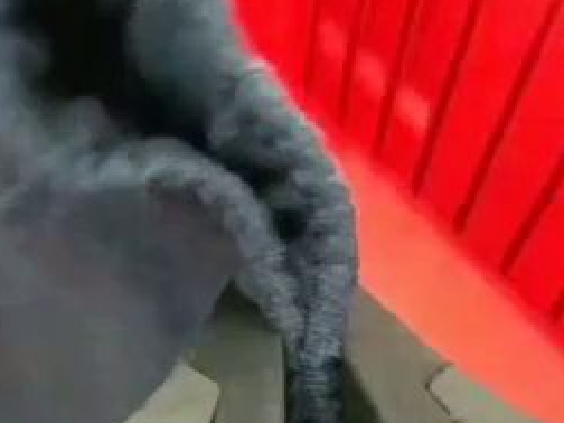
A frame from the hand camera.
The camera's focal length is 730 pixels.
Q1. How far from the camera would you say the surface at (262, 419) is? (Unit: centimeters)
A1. 6.4 cm

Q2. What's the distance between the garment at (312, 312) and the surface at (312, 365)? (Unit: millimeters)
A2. 9 mm

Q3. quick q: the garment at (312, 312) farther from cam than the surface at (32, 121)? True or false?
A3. false

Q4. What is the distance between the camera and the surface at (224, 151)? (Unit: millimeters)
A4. 102 mm

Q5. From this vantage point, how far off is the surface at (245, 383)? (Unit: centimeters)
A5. 7.0 cm

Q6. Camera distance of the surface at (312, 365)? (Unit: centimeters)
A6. 8.2 cm

